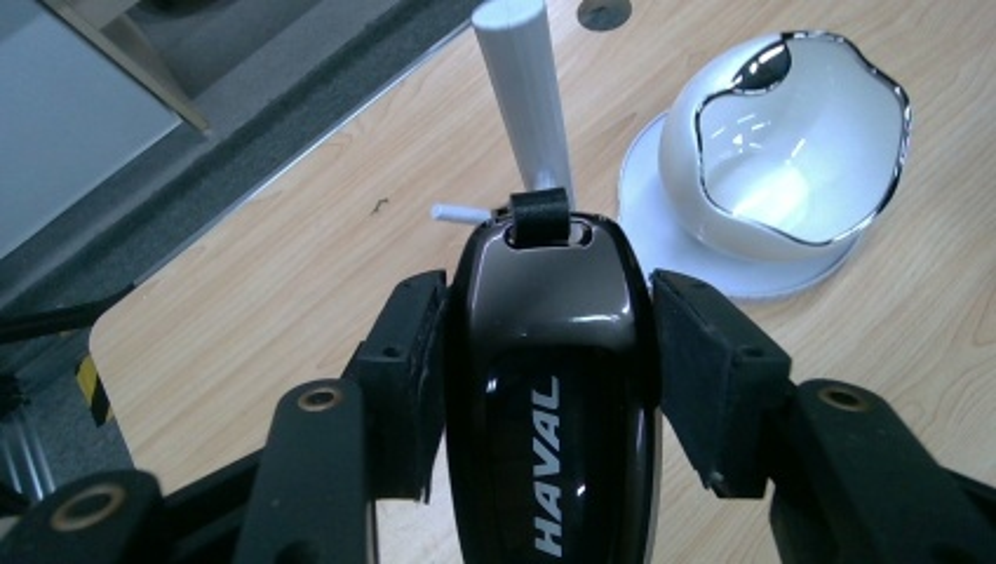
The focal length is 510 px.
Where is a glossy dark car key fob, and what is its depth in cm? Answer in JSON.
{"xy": [550, 348], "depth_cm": 9.1}
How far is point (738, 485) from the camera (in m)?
0.08
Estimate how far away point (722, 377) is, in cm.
7.4
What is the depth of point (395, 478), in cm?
7.7
